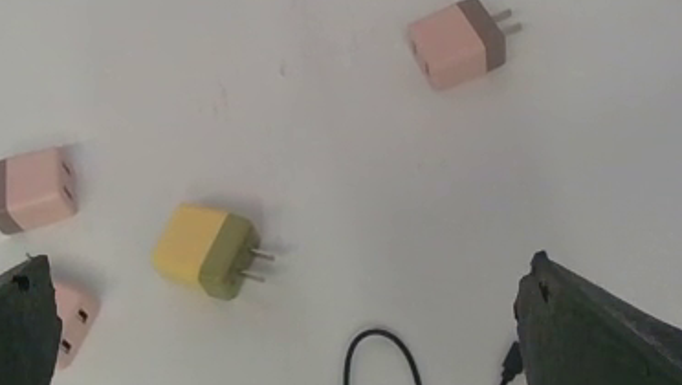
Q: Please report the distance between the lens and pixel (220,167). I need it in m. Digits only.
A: 0.463
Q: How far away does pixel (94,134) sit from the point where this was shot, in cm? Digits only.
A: 49.1
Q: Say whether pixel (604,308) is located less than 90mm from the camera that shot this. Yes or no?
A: no
